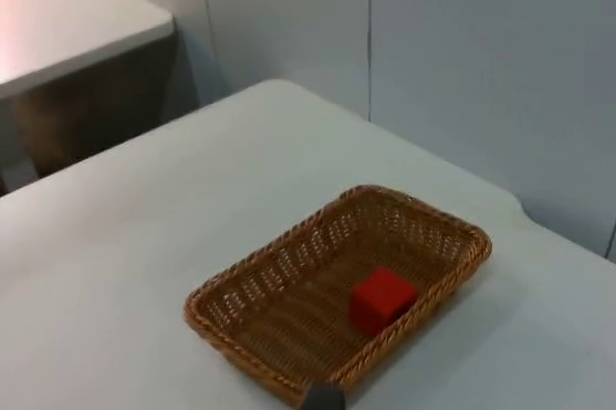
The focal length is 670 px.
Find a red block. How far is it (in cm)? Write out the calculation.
Location: (379, 300)
Opposite edges: (353, 323), (402, 279)
Apparent size = √((402 − 353)² + (323 − 279)²) = 66 px
True size ≈ 6.9 cm
Distance = focal length × true size ÷ apparent size = 670 × 6.9 ÷ 66 = 70.0 cm
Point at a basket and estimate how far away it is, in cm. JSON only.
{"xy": [273, 311], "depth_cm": 71.4}
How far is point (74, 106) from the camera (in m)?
1.494
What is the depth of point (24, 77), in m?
1.122
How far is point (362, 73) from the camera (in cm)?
96.5
